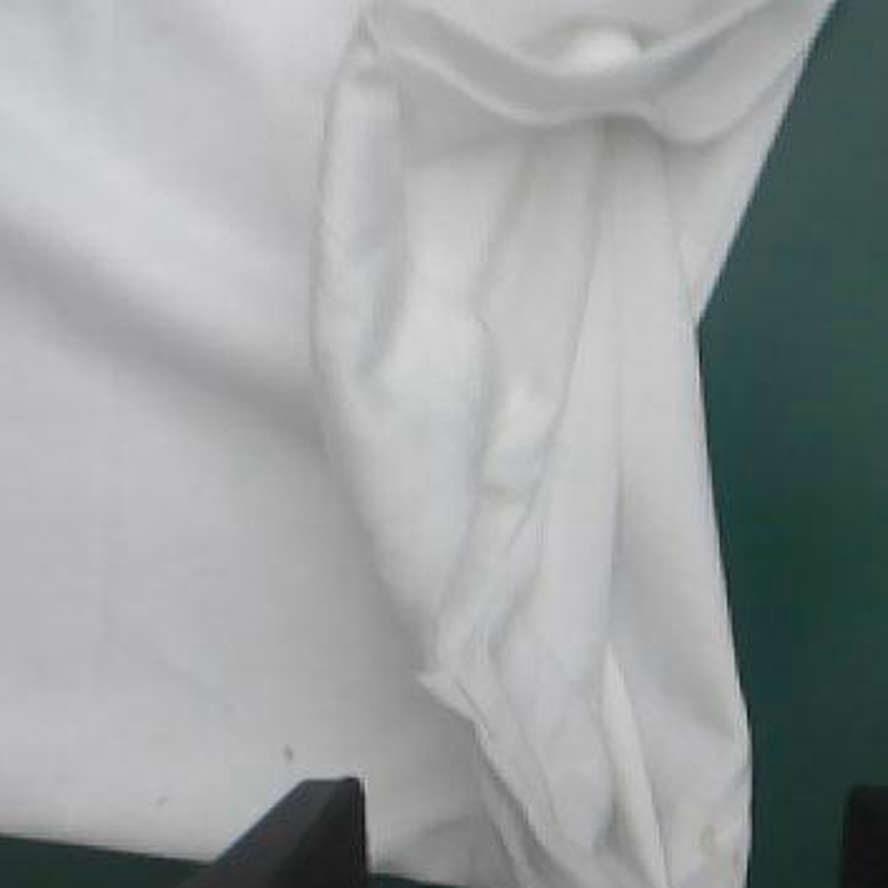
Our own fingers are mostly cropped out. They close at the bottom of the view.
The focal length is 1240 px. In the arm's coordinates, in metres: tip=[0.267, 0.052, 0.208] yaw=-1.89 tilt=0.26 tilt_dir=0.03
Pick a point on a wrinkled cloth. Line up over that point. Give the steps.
Wrinkled cloth: at (247, 403)
Going straight down, the gripper lands at: (651, 637)
Gap right in the image ≈ -0.081 m
Gap up in the image ≈ 0.044 m
Image right, in the arm's axes = (cos(yaw), sin(yaw)) = (cos(-1.89), sin(-1.89)) = (-0.314, -0.949)
Image up, in the arm's axes = (-sin(yaw), cos(yaw)) = (0.949, -0.314)
Move = gap right × image right + gap up × image up = -0.081 × (-0.314, -0.949) + 0.044 × (0.949, -0.314) = (0.067, 0.063) m
Target = tip + move = (0.267, 0.052) + (0.067, 0.063) = (0.334, 0.115) m
Distance to move = √(0.067² + 0.063²) = 0.092 m
Lined up before moving (within 0.02 m)? 0.092 ≥ 0.02, so no
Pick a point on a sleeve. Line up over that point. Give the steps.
Sleeve: at (544, 162)
Going straight down, the gripper lands at: (651, 637)
Gap right in the image ≈ -0.023 m
Gap up in the image ≈ 0.090 m
Image right, in the arm's axes = (cos(yaw), sin(yaw)) = (cos(-1.89), sin(-1.89)) = (-0.314, -0.949)
Image up, in the arm's axes = (-sin(yaw), cos(yaw)) = (0.949, -0.314)
Move = gap right × image right + gap up × image up = -0.023 × (-0.314, -0.949) + 0.090 × (0.949, -0.314) = (0.093, -0.006) m
Target = tip + move = (0.267, 0.052) + (0.093, -0.006) = (0.360, 0.046) m
Distance to move = √(0.093² + (-0.006)²) = 0.093 m
Lined up before moving (within 0.02 m)? 0.093 ≥ 0.02, so no
